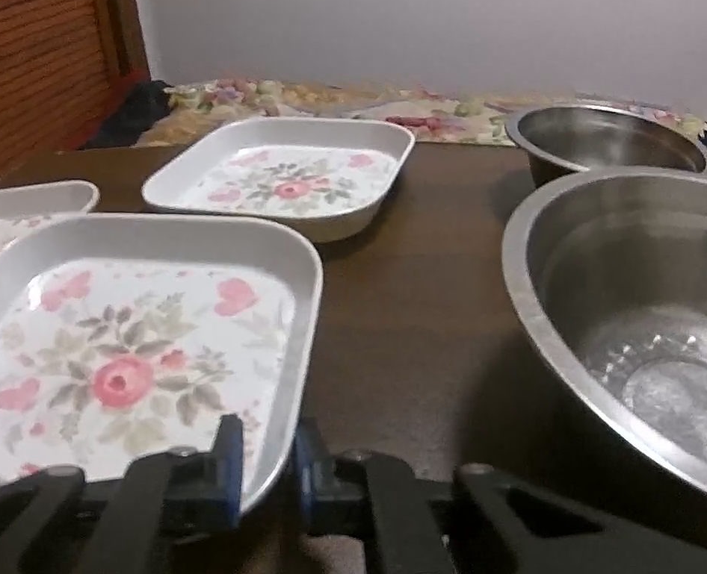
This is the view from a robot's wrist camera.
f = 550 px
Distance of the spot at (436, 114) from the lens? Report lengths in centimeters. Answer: 128.4
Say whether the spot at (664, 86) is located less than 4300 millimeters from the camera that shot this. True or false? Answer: True.
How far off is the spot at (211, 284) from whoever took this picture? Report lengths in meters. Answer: 0.201
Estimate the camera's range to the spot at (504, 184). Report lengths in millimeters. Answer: 341
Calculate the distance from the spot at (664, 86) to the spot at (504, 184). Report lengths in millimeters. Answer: 2008
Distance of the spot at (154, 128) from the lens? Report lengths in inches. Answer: 46.5
